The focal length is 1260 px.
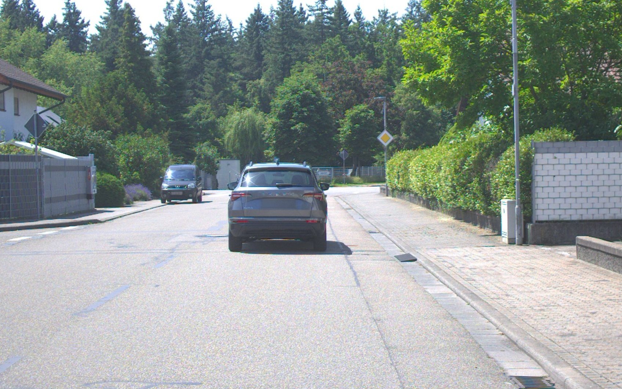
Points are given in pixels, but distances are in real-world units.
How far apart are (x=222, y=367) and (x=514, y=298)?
5488mm

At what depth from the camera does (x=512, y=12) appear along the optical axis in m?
25.5

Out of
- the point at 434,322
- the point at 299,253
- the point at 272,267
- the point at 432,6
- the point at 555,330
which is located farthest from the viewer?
the point at 432,6

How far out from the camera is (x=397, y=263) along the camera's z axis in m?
19.6

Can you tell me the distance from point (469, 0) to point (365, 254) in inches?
276

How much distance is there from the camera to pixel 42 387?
343 inches

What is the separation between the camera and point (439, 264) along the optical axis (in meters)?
18.9

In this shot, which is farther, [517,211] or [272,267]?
[517,211]

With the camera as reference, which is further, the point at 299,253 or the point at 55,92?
the point at 55,92

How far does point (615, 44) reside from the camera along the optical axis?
25.9m

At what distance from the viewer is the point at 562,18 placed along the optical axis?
24859mm

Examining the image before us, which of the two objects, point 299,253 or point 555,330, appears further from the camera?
point 299,253

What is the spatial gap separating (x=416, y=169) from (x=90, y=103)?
36.6 meters

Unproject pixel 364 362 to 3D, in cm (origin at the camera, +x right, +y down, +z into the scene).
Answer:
(41, 129, 981)

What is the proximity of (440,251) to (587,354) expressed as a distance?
12085 millimetres

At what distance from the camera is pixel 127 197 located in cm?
5223

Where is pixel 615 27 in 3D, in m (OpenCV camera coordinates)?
(6.19, -3.38, 25.68)

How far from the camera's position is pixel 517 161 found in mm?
23640

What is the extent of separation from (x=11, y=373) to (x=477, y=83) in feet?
61.0

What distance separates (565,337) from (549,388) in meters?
2.11

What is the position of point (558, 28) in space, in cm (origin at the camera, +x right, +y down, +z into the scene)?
(491, -327, 2499)

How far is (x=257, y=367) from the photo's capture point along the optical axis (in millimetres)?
9525

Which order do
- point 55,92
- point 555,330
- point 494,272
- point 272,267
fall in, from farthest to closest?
point 55,92 > point 272,267 > point 494,272 > point 555,330
